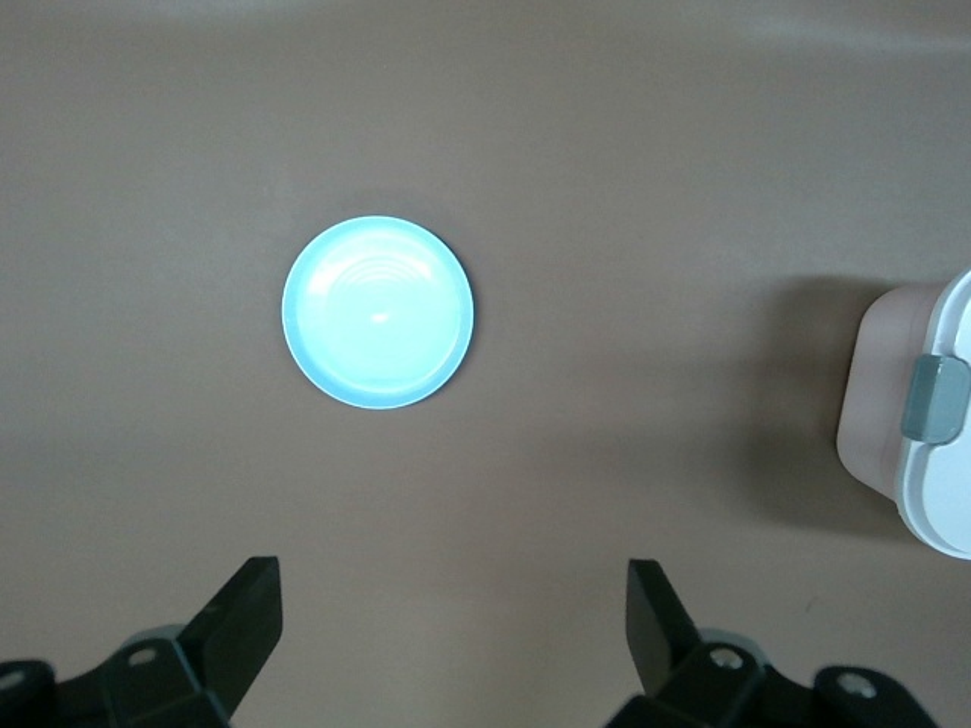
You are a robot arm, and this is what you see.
Q1. Find: distance between gripper tips and the blue plate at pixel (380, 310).
a: 79.7 centimetres
b: 43.9 centimetres
A1. b

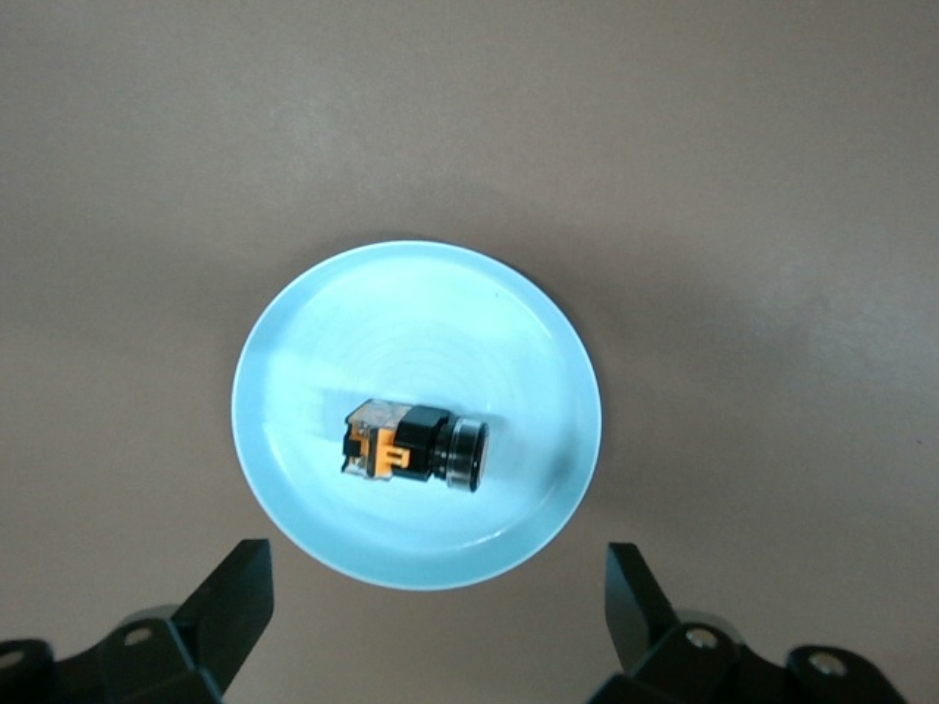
Q2. Find: distance between gripper tips and the plate at pixel (514, 338).
a: 22.4 centimetres
b: 35.4 centimetres
c: 14.2 centimetres
A2. c

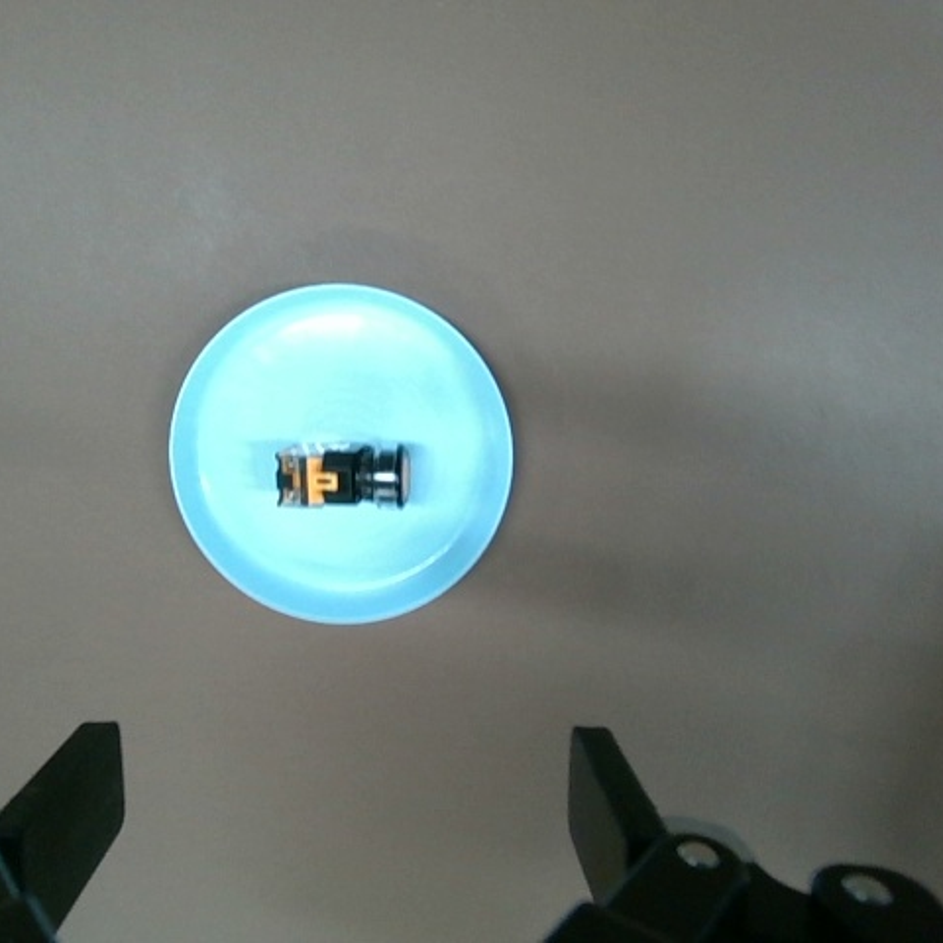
Q3. Find: distance between gripper tips and the blue plate at pixel (340, 352).
a: 44.7 centimetres
b: 17.2 centimetres
c: 72.1 centimetres
d: 27.7 centimetres
A3. d

